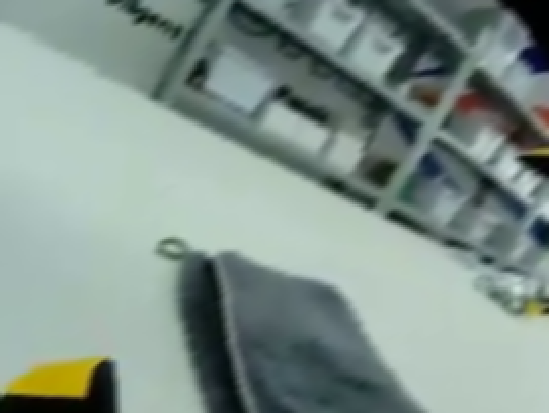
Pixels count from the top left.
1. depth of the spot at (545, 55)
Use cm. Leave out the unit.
357
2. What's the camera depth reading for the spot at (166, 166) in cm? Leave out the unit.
69
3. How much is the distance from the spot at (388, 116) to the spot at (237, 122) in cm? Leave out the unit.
139
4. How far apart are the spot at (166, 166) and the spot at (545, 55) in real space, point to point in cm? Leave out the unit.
425
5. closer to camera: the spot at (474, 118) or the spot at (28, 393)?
spot at (28, 393)
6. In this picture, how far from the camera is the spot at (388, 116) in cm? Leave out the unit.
328
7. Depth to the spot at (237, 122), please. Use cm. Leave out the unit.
243
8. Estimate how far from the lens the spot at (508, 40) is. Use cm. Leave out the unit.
267
